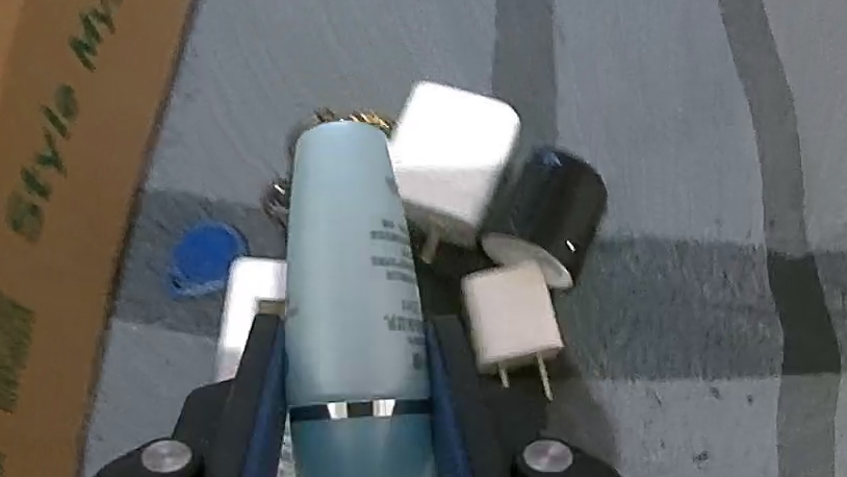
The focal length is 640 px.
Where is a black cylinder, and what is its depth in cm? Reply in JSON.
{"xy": [552, 203], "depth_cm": 20.6}
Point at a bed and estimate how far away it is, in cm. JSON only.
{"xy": [734, 73], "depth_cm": 25.5}
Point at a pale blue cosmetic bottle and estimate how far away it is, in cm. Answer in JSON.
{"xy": [359, 344], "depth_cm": 10.6}
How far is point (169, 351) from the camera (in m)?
0.213
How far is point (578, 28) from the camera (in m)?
0.273
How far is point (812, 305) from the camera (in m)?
0.198
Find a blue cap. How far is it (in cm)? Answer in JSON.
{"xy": [203, 260], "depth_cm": 22.8}
